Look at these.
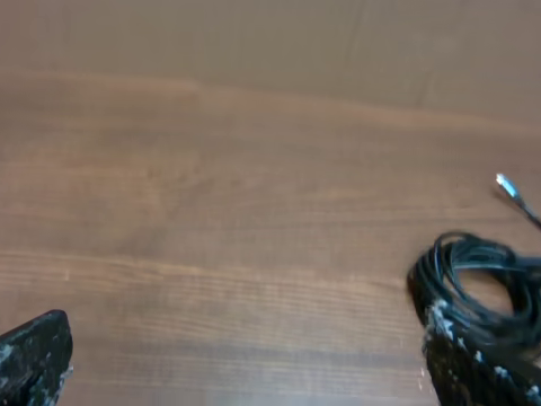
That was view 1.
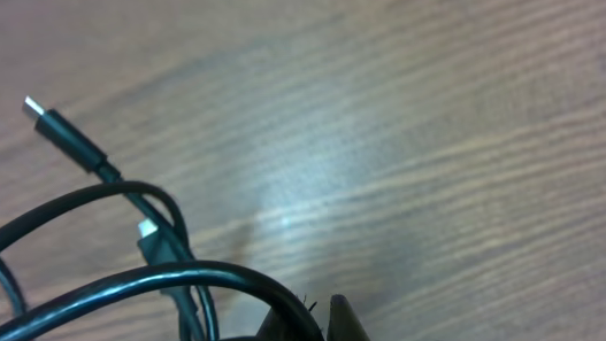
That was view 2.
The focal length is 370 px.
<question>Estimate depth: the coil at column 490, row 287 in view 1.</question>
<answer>13.2 inches</answer>
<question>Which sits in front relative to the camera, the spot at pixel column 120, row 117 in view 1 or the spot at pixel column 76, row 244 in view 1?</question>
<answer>the spot at pixel column 76, row 244 in view 1</answer>
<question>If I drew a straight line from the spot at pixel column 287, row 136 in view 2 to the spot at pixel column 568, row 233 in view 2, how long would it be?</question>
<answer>7.9 inches</answer>
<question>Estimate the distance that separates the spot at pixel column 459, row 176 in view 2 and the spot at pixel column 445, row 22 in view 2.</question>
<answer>4.5 inches</answer>
